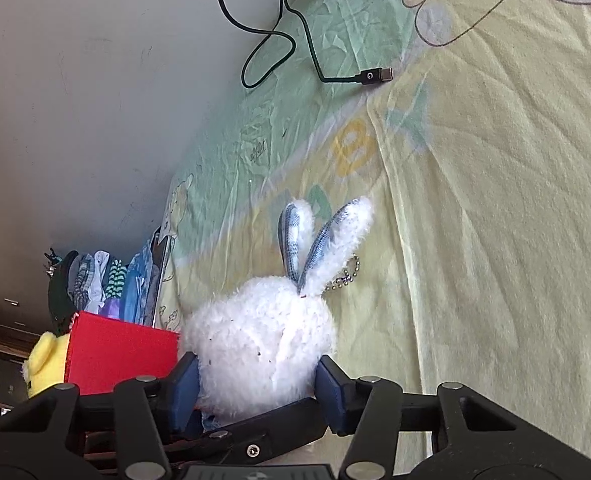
Seen from the camera, of the rabbit at (262,346) and the yellow plush toy at (43,361) the further one is the yellow plush toy.
Checking the red box at (117,361) against the surface at (365,412), the farther from the camera turns out to be the red box at (117,361).
The surface at (211,18) has a depth from the camera of 45.5cm.
When the surface at (412,389) and the surface at (345,16) are compared by distance to the camera, the closer is the surface at (412,389).
The distance from the camera to the surface at (256,424) is 10.9cm.
